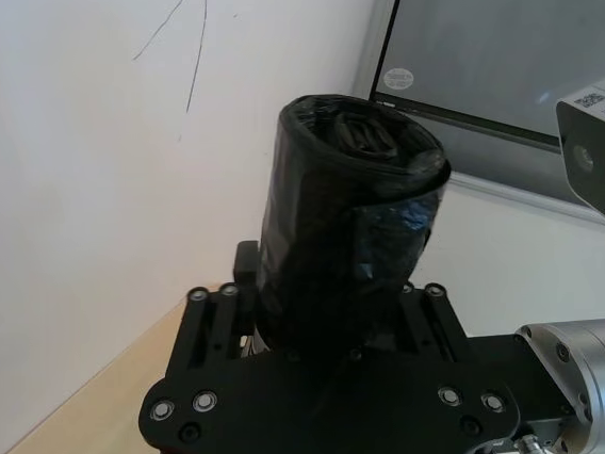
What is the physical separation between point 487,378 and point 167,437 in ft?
0.286

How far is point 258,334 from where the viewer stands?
0.150 meters

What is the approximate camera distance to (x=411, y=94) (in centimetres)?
112.2

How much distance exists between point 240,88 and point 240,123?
0.047 meters

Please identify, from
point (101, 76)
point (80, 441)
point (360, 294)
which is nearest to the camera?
point (360, 294)

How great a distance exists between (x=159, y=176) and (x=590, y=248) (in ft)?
2.799

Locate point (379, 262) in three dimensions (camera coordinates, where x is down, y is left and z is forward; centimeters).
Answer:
(1.0, -2.2, 12.1)

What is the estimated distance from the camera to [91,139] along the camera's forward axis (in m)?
0.296

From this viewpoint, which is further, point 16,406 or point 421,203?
point 16,406

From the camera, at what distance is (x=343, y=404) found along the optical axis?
0.371ft

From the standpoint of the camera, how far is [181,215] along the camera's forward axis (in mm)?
466

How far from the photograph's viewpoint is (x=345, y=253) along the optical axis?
0.389 ft

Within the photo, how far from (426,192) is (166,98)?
314 millimetres

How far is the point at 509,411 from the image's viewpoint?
110 millimetres

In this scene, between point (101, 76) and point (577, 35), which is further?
point (577, 35)

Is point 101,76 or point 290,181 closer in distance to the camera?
point 290,181

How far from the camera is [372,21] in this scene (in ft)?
3.663

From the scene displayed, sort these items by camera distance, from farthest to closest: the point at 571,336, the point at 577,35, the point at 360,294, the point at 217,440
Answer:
the point at 577,35
the point at 571,336
the point at 360,294
the point at 217,440

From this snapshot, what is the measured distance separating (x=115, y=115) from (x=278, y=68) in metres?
0.328

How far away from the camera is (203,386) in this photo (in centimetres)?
11.6

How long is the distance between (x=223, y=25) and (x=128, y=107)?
0.487ft

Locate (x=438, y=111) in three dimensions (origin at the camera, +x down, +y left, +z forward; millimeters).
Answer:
(-311, -365, 1121)

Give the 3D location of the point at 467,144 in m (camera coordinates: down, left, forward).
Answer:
(-0.225, -0.448, 1.135)
